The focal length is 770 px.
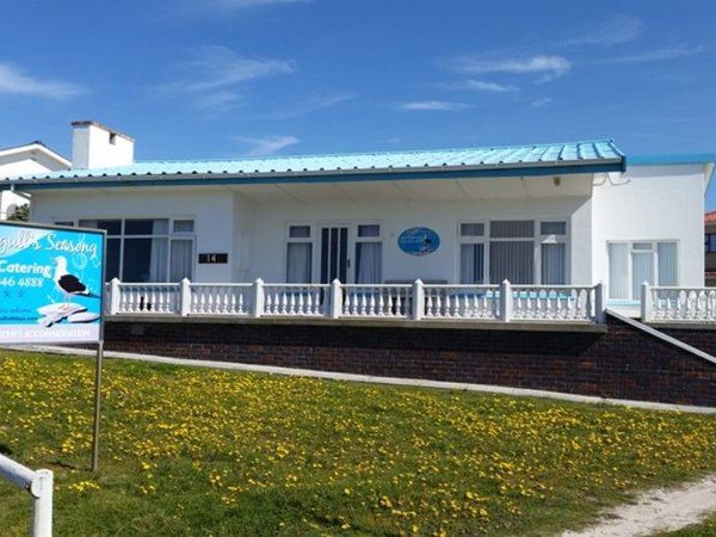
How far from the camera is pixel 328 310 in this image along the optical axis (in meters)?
15.3

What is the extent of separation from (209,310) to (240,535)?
10597mm

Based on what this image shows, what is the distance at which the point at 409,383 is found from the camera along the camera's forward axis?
45.4 feet

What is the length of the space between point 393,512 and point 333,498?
558 millimetres

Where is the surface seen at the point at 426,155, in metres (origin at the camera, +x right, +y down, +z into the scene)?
(1.80, -2.96, 20.04)

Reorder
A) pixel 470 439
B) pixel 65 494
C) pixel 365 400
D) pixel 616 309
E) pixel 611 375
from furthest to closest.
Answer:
pixel 616 309
pixel 611 375
pixel 365 400
pixel 470 439
pixel 65 494

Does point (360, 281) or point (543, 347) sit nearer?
point (543, 347)

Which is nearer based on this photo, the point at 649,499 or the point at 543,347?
the point at 649,499

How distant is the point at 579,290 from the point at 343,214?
22.7ft

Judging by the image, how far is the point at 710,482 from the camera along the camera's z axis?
8308mm

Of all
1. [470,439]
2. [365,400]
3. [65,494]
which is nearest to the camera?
[65,494]

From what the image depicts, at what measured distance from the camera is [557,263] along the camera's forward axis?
17.7 meters

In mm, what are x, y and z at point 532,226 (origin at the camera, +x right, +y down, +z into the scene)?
(4130, -1000, 18007)

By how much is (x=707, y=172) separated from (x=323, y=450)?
13.7 metres

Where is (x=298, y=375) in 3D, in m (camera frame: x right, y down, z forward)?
(-1.09, 1.98, 14.21)

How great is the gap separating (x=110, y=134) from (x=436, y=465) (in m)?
18.7

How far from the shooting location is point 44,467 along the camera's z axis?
7171mm

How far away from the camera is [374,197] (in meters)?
18.9

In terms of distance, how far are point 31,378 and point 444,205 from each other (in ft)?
34.7

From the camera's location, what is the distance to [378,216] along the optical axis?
1895cm

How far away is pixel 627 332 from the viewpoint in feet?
44.6

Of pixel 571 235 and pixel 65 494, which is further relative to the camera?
pixel 571 235

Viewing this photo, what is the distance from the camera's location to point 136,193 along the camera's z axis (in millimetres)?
19329
